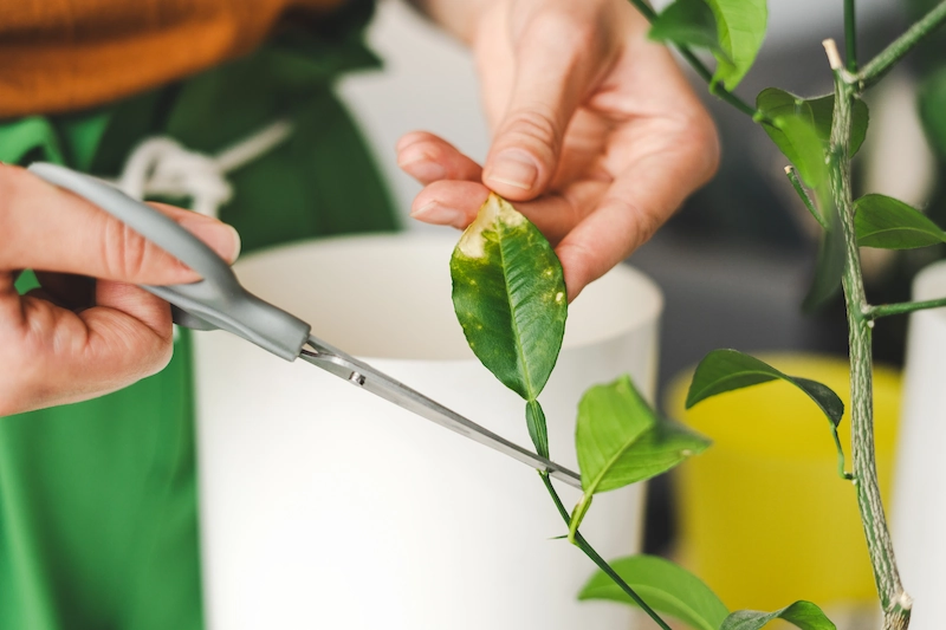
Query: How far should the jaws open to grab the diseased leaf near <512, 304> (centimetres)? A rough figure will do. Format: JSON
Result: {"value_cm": 3}
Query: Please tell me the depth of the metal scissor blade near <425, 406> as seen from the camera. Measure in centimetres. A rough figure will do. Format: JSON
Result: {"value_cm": 41}
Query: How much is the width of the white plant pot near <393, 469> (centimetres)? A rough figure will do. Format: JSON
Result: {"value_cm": 17}
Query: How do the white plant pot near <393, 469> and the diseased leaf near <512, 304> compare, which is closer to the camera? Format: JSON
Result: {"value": "diseased leaf"}
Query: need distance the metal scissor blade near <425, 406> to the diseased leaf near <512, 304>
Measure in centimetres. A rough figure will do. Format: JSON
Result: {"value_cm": 5}
